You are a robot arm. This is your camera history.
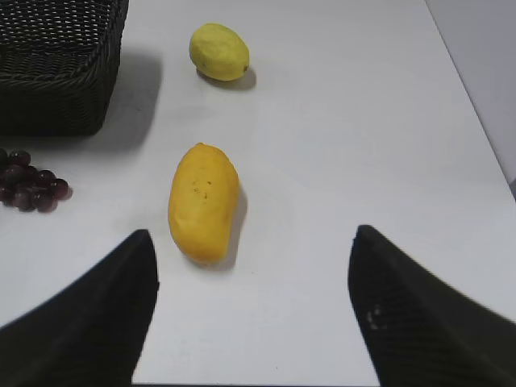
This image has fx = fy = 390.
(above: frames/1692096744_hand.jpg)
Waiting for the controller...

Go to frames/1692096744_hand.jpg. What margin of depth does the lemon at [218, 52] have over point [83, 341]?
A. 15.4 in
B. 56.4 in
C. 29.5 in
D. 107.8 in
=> A
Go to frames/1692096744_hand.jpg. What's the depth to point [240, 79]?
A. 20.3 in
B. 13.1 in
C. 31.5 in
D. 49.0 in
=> A
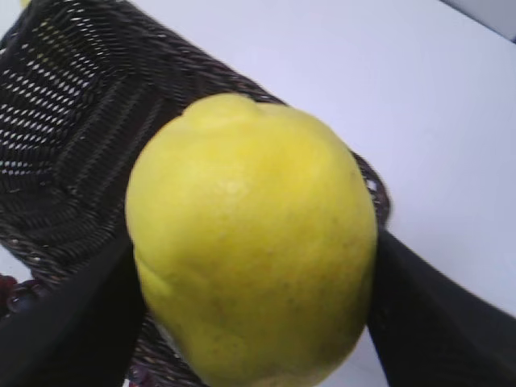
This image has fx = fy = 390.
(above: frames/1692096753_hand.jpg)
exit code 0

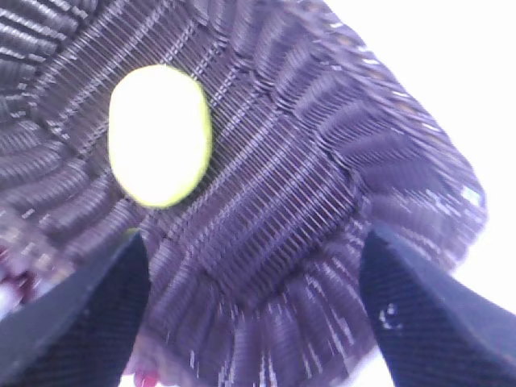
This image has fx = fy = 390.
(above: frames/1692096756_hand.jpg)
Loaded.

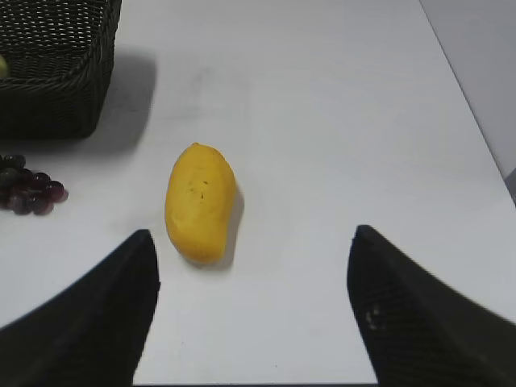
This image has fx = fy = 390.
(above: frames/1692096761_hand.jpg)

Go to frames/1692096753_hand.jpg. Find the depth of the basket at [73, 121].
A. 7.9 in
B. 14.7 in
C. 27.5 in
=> B
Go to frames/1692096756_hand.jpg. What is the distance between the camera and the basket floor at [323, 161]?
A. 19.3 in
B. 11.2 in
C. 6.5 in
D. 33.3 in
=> B
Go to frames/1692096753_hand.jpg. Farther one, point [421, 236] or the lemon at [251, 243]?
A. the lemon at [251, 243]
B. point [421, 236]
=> B
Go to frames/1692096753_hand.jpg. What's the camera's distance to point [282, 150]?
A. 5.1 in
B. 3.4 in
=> B
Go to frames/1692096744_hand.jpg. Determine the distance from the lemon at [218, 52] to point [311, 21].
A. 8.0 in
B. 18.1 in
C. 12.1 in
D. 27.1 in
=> A
